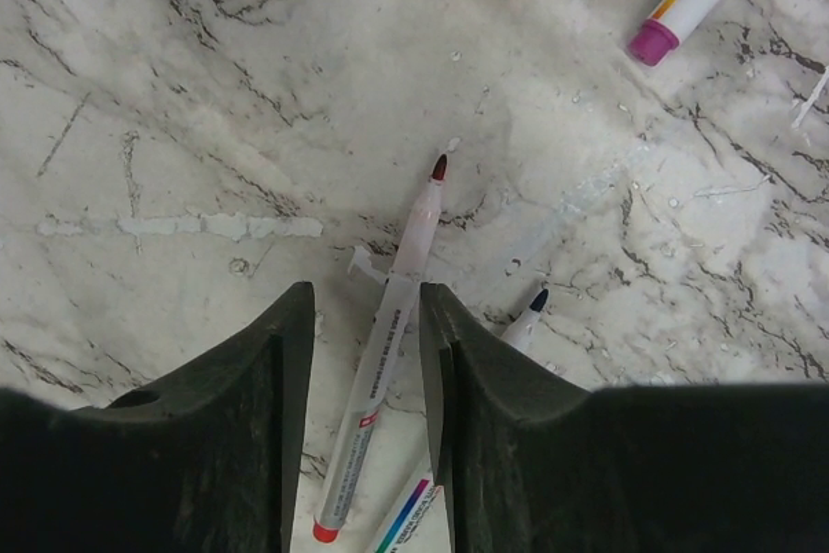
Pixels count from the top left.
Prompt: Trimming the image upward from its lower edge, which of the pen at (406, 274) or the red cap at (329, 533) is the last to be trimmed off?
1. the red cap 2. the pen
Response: 2

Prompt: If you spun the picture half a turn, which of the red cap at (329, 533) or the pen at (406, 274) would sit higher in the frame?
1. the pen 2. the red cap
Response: 2

